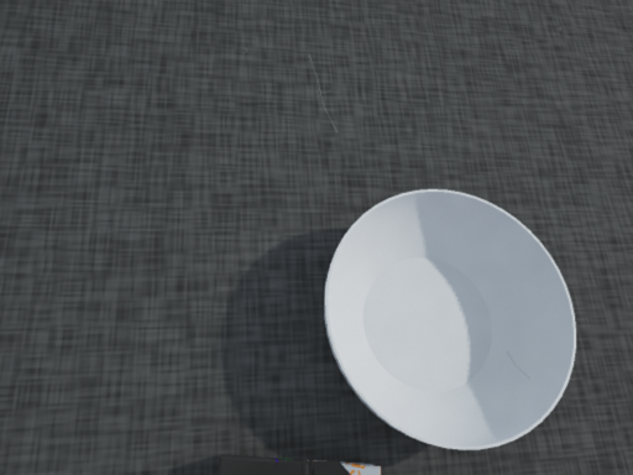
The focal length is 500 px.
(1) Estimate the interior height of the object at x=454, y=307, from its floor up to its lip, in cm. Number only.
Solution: 2.8
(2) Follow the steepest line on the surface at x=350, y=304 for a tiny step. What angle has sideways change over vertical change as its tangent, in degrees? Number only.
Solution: 54
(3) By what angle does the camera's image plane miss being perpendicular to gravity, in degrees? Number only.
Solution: 23
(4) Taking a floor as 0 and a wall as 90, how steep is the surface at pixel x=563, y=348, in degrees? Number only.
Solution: 79
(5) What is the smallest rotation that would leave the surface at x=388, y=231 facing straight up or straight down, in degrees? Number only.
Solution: 45
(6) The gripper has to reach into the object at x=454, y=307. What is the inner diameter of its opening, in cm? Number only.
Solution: 10.1
